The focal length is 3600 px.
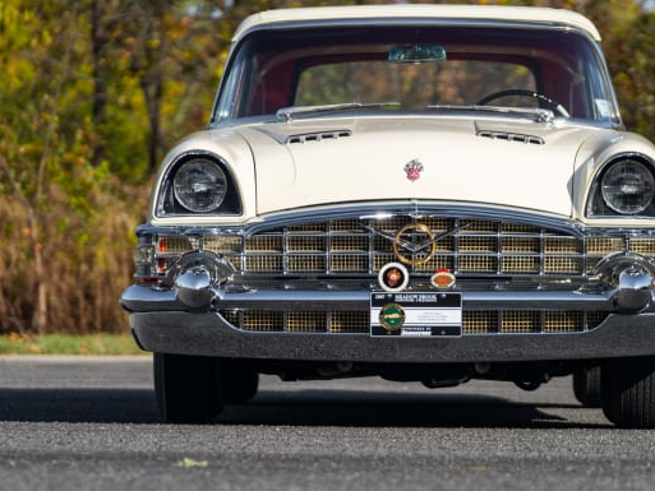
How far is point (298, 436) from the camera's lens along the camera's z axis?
13.9 metres

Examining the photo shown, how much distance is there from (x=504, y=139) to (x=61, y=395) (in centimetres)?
530

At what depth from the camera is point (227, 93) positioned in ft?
55.6

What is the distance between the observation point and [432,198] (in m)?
14.2

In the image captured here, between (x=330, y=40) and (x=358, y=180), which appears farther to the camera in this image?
(x=330, y=40)

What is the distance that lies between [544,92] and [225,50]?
23889 mm

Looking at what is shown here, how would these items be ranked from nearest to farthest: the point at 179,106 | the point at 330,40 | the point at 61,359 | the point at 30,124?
the point at 330,40 < the point at 61,359 < the point at 30,124 < the point at 179,106

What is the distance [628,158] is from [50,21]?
33.8 meters

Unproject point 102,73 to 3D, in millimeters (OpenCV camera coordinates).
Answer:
(-2990, -2294, 47963)

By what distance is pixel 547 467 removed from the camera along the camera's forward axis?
11.9m

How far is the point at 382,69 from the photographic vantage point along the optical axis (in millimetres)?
20176

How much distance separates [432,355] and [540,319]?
0.46 metres

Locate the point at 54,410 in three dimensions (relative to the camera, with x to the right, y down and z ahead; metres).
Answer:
(-1.29, 0.78, 17.04)

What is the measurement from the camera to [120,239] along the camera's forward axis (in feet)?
114

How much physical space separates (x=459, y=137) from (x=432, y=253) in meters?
0.69

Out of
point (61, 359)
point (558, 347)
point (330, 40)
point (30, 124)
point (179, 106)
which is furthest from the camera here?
point (179, 106)

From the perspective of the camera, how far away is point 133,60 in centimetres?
4598

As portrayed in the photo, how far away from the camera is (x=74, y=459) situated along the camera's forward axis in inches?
470

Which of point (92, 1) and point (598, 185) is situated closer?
point (598, 185)

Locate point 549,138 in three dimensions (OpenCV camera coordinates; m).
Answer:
(0.93, -0.45, 15.00)

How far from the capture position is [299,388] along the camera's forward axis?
2274cm

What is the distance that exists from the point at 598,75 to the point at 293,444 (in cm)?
426

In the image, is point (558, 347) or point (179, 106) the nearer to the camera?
point (558, 347)
